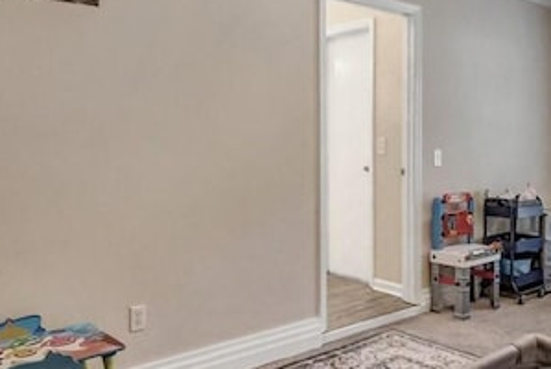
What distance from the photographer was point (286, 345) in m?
3.20

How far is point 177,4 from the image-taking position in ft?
9.04

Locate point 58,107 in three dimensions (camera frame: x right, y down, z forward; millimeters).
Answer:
(-915, -339, 2503)

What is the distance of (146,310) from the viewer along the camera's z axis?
2754 mm

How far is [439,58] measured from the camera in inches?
155

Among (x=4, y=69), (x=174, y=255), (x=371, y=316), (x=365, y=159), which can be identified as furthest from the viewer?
(x=365, y=159)

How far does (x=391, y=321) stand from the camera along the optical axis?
12.2 ft

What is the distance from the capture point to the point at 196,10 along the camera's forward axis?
9.22ft

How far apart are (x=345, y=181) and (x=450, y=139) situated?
1.09 m

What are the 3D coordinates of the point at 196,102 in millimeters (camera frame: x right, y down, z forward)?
(-386, -424, 2839)

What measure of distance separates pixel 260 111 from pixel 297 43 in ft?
1.57

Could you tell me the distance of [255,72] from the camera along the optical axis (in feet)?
9.87

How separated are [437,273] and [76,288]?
2.44 m

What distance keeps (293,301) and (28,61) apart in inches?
72.4

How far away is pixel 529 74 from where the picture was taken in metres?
4.66

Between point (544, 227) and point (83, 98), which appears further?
point (544, 227)

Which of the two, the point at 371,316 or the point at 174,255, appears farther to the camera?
the point at 371,316

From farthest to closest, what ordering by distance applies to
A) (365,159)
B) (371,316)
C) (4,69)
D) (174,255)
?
(365,159), (371,316), (174,255), (4,69)

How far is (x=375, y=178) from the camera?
14.4 feet

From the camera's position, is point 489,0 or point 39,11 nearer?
point 39,11

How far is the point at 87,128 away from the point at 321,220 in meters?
1.42

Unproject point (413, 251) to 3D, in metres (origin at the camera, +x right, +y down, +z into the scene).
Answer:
(1.02, 0.49, 3.89)

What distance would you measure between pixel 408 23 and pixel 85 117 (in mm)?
2348
